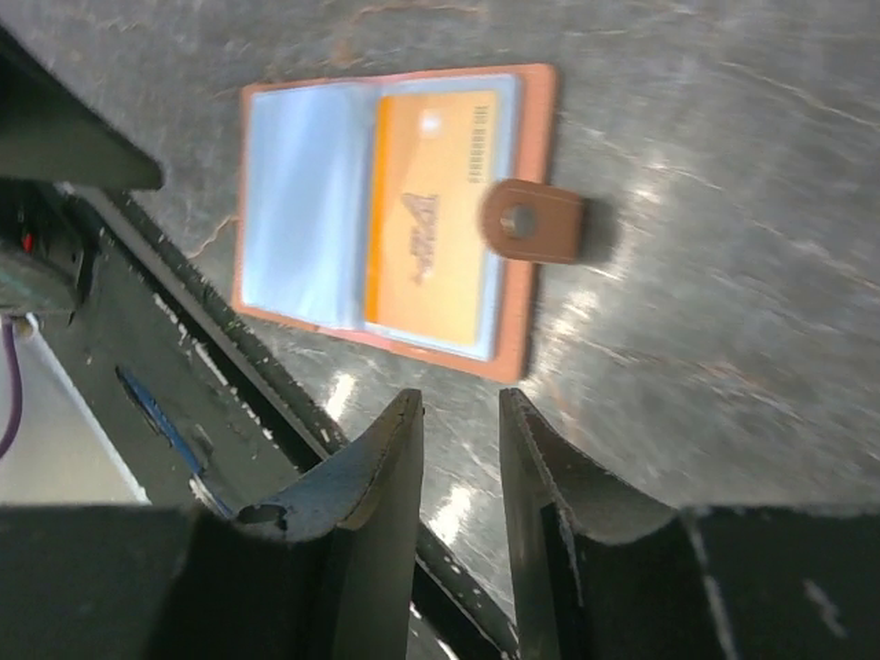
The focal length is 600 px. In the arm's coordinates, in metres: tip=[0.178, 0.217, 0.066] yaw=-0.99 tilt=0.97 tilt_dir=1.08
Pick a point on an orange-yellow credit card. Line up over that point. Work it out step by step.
Orange-yellow credit card: pixel (433, 127)
Spot straight below the gripper: (561, 373)
Gap right in the image ≈ -0.046 m
Gap up in the image ≈ 0.084 m
Image right, in the arm's axes = (cos(yaw), sin(yaw)) = (cos(-0.99), sin(-0.99)) = (0.549, -0.836)
Image up, in the arm's axes = (-sin(yaw), cos(yaw)) = (0.836, 0.549)
Move = gap right · image right + gap up · image up = -0.046 · (0.549, -0.836) + 0.084 · (0.836, 0.549) = (0.045, 0.085) m
New position = tip + move = (0.178, 0.217) + (0.045, 0.085) = (0.223, 0.302) m
Length of the move = √(0.045² + 0.085²) = 0.096 m
Lined up before moving (within 0.02 m)? 0.096 ≥ 0.02, so no
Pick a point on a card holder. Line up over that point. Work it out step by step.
Card holder: pixel (304, 268)
Spot straight below the gripper: (561, 373)
Gap right in the image ≈ -0.114 m
Gap up in the image ≈ 0.036 m
Image right, in the arm's axes = (cos(yaw), sin(yaw)) = (cos(-0.99), sin(-0.99)) = (0.549, -0.836)
Image up, in the arm's axes = (-sin(yaw), cos(yaw)) = (0.836, 0.549)
Move = gap right · image right + gap up · image up = -0.114 · (0.549, -0.836) + 0.036 · (0.836, 0.549) = (-0.032, 0.115) m
New position = tip + move = (0.178, 0.217) + (-0.032, 0.115) = (0.146, 0.332) m
Length of the move = √((-0.032)² + 0.115²) = 0.119 m
Lined up before moving (within 0.02 m)? 0.119 ≥ 0.02, so no
